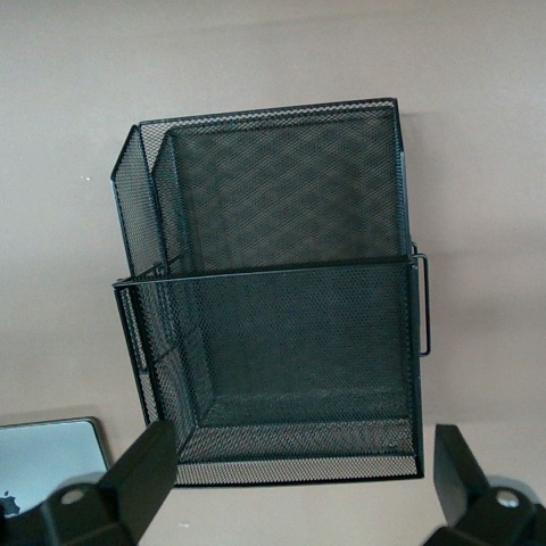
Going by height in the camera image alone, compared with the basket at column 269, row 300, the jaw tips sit lower.
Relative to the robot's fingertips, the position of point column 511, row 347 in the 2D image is higher.
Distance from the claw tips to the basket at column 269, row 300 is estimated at 14 in.
